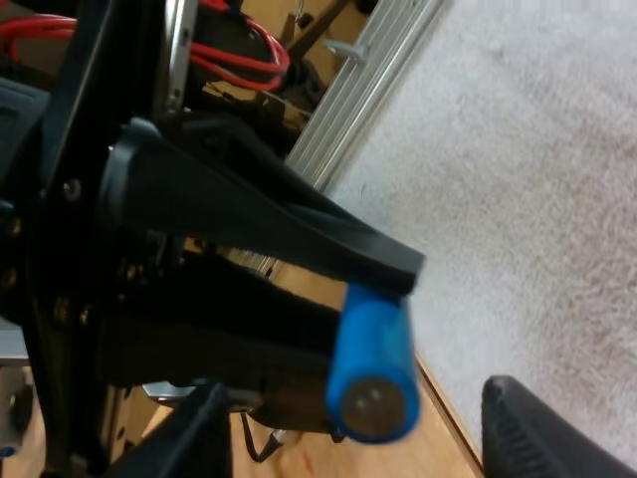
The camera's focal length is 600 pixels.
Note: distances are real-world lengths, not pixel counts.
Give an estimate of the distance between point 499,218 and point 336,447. Approx. 0.222 meters
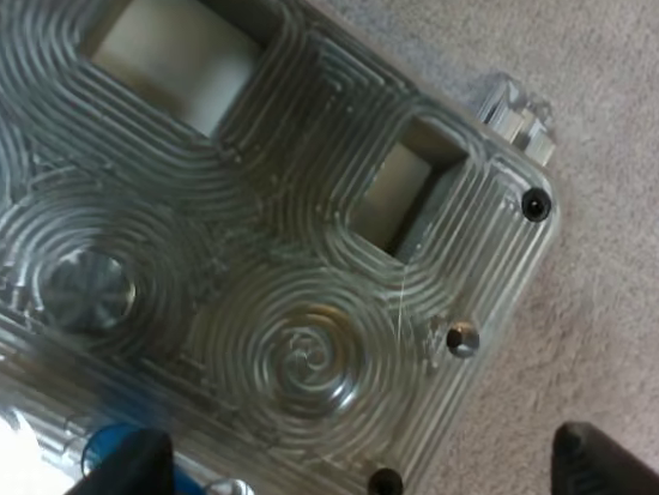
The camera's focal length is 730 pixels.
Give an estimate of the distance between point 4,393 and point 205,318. Approx. 0.052 meters
